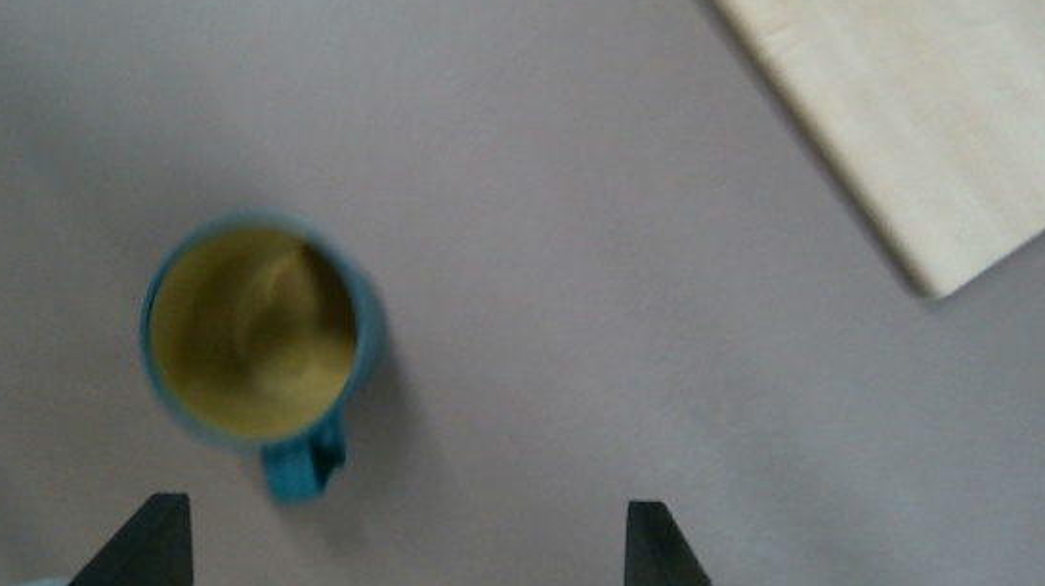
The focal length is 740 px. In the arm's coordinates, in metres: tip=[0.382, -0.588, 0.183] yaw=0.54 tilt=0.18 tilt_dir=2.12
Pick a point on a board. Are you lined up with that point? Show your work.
Board: pixel (910, 23)
Where the gripper would land: (438, 428)
Offset right in the image ≈ 0.233 m
Offset up in the image ≈ 0.190 m
Image right, in the arm's axes = (cos(yaw), sin(yaw)) = (cos(0.54), sin(0.54)) = (0.858, 0.514)
Image up, in the arm's axes = (-sin(yaw), cos(yaw)) = (-0.514, 0.858)
Move = offset right × image right + offset up × image up = 0.233 × (0.858, 0.514) + 0.190 × (-0.514, 0.858) = (0.102, 0.283) m
Target = tip + move = (0.382, -0.588) + (0.102, 0.283) = (0.484, -0.305) m
Length of the move = √(0.102² + 0.283²) = 0.301 m
Lined up (within 0.02 m)? 0.301 ≥ 0.02, so no
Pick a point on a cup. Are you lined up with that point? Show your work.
Cup: pixel (253, 333)
Where the gripper would land: (438, 428)
Offset right in the image ≈ -0.088 m
Offset up in the image ≈ 0.048 m
Image right, in the arm's axes = (cos(yaw), sin(yaw)) = (cos(0.54), sin(0.54)) = (0.858, 0.514)
Image up, in the arm's axes = (-sin(yaw), cos(yaw)) = (-0.514, 0.858)
Move = offset right × image right + offset up × image up = -0.088 × (0.858, 0.514) + 0.048 × (-0.514, 0.858) = (-0.100, -0.004) m
Target = tip + move = (0.382, -0.588) + (-0.100, -0.004) = (0.282, -0.592) m
Length of the move = √((-0.100)² + (-0.004)²) = 0.100 m
Lined up (within 0.02 m)? 0.100 ≥ 0.02, so no
